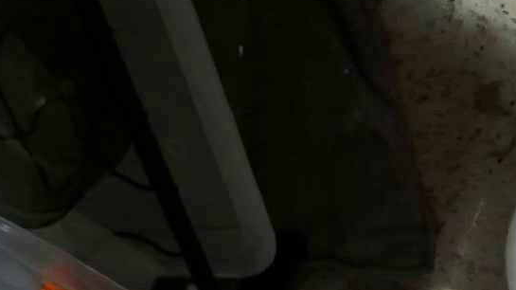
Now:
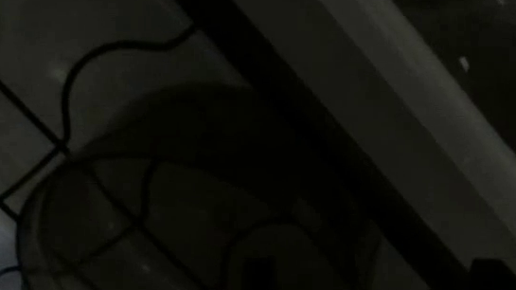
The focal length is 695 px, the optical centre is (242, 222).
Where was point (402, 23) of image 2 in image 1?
[189, 2]
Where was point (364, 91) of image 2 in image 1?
[153, 35]
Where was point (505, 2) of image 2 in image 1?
[271, 20]
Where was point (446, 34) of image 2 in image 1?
[234, 26]
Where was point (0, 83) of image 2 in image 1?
out of view
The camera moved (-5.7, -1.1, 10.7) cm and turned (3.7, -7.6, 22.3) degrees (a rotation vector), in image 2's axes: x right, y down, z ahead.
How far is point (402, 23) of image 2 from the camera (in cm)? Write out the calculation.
Same point in image 1: (189, 2)
Lens distortion: small
With the camera's turn undone = (189, 2) rotated by (-3.7, 7.6, -22.3) degrees = (210, 69)
Shift in x = 210 - 402 = -192 px
Pixels from centre = 210 - 242 = -32 px
Depth = (focal length * move right - pixels from centre * move ahead) / shift = (695 * (-5.7) - (-32) * 10.7) / (-192) = (-3961.5 - (-342.4)) / (-192) = -3619.1 / (-192) = 18.8 cm
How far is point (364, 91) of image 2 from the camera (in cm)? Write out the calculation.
Same point in image 1: (153, 35)
Lens distortion: small
With the camera's turn undone = (153, 35) rotated by (-3.7, 7.6, -22.3) degrees = (190, 112)
Shift in x = 190 - 364 = -174 px
Pixels from centre = 190 - 242 = -52 px
Depth = (focal length * move right - pixels from centre * move ahead) / shift = (695 * (-5.7) - (-52) * 10.7) / (-174) = (-3961.5 - (-556.4)) / (-174) = -3405.1 / (-174) = 19.6 cm
